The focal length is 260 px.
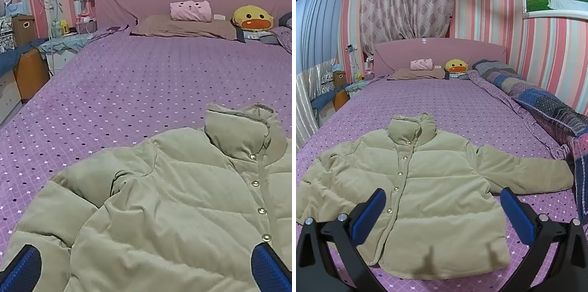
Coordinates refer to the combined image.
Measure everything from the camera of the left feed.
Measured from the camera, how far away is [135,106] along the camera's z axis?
797mm

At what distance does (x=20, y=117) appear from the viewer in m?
0.811

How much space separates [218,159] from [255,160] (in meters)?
0.085

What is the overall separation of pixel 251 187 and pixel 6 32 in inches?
81.30

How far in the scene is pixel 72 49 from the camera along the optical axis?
1.842 m

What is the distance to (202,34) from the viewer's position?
1542mm

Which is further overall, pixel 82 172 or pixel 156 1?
pixel 156 1

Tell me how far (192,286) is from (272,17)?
1906 millimetres

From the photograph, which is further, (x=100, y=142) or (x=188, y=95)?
(x=188, y=95)

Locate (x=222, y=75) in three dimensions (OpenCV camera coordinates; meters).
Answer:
(0.306, -0.291, 0.982)

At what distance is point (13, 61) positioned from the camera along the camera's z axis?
169.4cm

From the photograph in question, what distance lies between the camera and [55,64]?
192.8 cm

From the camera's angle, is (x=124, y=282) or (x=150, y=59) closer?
(x=124, y=282)

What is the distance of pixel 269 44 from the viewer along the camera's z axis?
1447 mm

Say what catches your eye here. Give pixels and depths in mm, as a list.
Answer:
- beige padded button-front jacket (186, 242): 330 mm

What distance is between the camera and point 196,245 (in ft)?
1.082

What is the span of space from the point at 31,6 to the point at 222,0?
1.621 meters

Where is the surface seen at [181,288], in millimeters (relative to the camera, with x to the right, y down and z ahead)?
(45, 175, 281)
